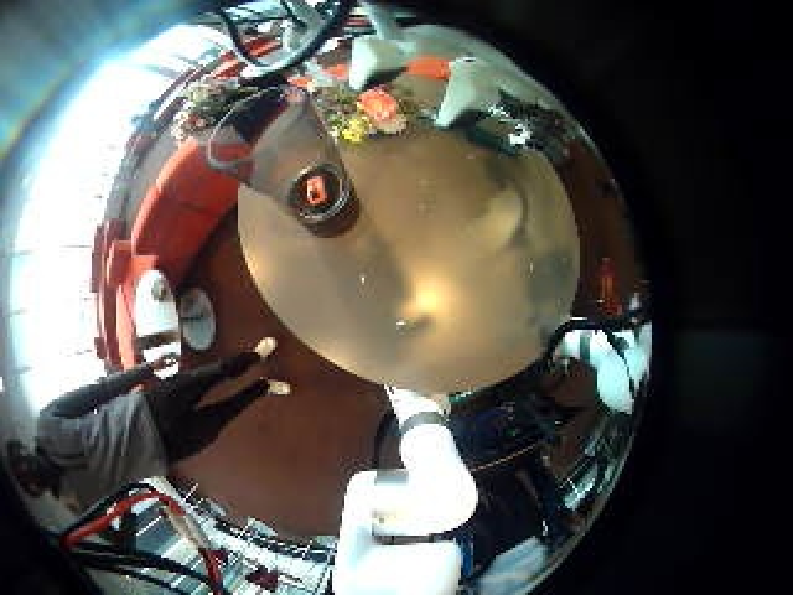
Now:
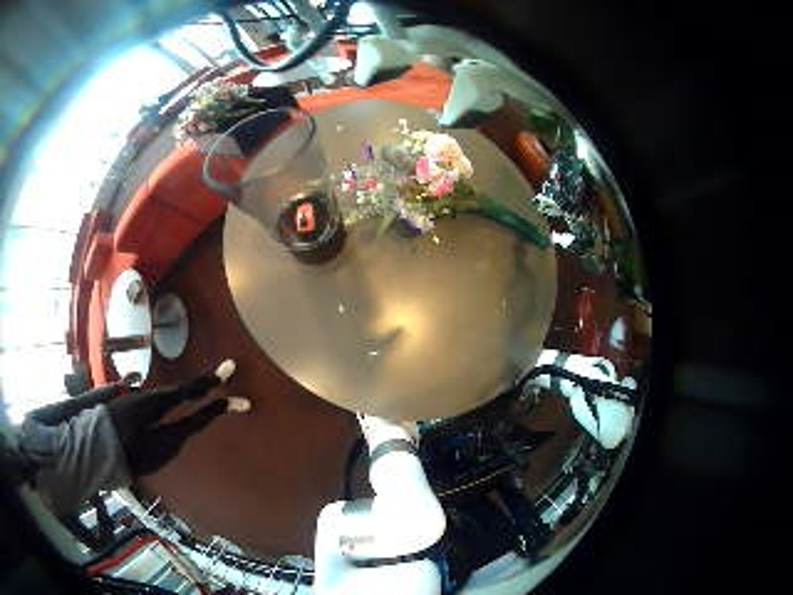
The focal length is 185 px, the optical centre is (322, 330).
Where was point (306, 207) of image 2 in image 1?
[315, 179]
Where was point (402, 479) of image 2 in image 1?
[434, 452]
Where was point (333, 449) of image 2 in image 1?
[364, 427]
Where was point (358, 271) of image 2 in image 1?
[375, 241]
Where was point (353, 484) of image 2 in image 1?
[382, 460]
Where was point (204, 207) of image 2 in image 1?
[215, 200]
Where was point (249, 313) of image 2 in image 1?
[272, 295]
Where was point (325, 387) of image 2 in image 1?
[355, 362]
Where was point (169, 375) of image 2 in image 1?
[201, 366]
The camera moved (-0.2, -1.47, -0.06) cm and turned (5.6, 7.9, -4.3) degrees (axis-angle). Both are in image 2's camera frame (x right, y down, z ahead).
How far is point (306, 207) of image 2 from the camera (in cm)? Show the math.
Match in image 1: (315, 179)
Lens distortion: too large to triangulate
Depth by eye ≈ 18.2 cm
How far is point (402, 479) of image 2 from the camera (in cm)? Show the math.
Match in image 1: (434, 452)
Lens distortion: too large to triangulate
Depth by eye ≈ 21.4 cm
